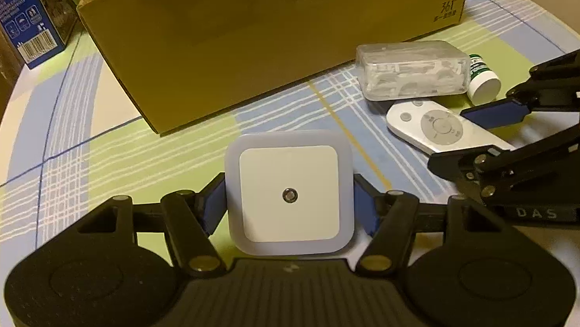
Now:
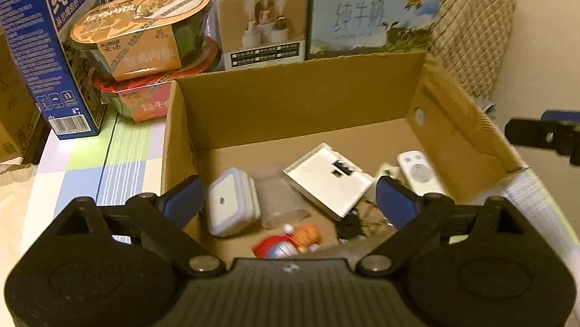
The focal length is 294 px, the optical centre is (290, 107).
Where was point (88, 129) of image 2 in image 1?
[54, 45]
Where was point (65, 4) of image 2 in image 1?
out of view
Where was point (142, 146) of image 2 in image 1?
hidden
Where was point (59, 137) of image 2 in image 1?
[29, 65]
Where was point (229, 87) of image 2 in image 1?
out of view
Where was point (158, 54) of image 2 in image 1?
out of view
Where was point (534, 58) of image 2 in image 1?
out of view
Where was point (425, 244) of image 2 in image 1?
on the gripper
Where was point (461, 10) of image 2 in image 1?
out of view
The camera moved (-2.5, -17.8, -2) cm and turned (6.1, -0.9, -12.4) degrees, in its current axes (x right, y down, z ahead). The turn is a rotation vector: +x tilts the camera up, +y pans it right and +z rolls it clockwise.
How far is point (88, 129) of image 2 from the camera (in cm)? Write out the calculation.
In image 1: (54, 45)
Lens distortion: too large to triangulate
Depth ≈ 39.2 cm
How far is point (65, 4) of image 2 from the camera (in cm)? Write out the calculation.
In image 1: out of view, so can't triangulate
Depth ≈ 30.4 cm
